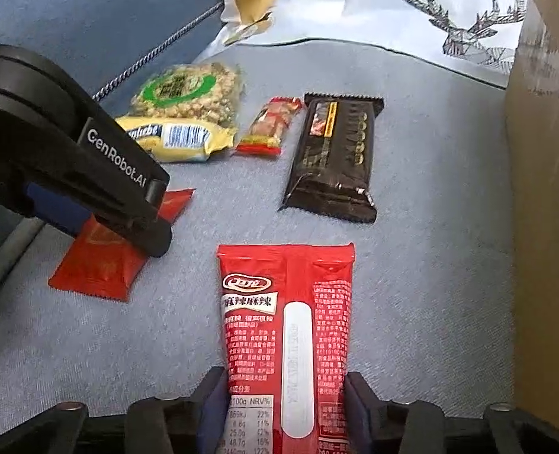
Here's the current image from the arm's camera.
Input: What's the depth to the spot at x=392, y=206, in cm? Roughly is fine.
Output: It's roughly 24 cm from the lens.
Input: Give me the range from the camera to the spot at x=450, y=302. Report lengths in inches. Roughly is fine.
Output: Roughly 8 in.
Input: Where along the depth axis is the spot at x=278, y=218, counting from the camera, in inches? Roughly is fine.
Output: I'd estimate 10 in.
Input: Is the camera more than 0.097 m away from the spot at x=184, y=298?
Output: yes
